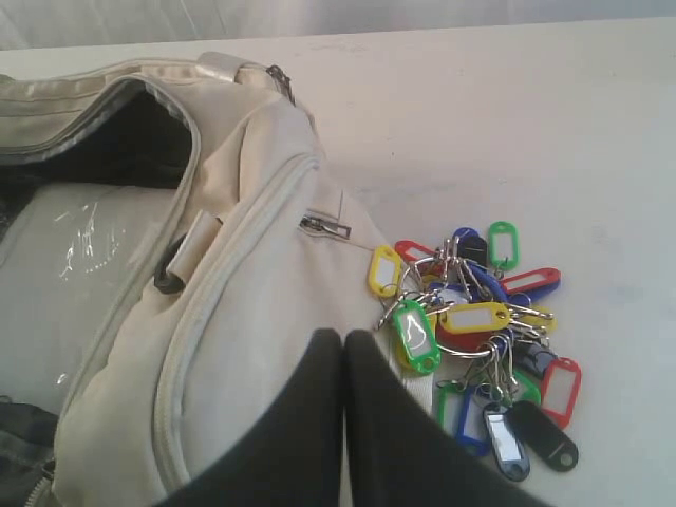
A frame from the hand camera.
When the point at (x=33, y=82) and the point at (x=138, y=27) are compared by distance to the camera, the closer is the point at (x=33, y=82).
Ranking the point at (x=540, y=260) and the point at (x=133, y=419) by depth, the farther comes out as the point at (x=540, y=260).
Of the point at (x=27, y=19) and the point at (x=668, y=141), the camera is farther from the point at (x=27, y=19).
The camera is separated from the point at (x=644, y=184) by 439mm.
